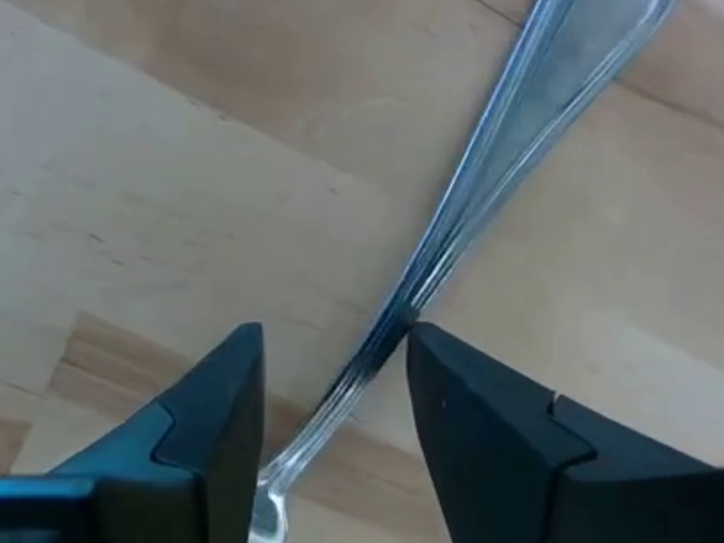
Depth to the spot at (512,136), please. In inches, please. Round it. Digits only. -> 4
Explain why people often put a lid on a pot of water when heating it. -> A lid keeps heat and steam in, so the water boils sooner.
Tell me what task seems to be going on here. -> The gripper seems to be reaching to pick up a long, shiny utensil-like object.
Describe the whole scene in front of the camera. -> A long, shiny, silvery or clear object lies diagonally across a pale wooden surface, narrow in the middle and wider toward the top. Two dark gripper fingers come in from the bottom corners, on either side of its lower part. The wood has light and darker brown patches with a few small marks.
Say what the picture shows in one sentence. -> The picture shows two dark gripper fingers open around a slender, shiny object on a light wooden surface.
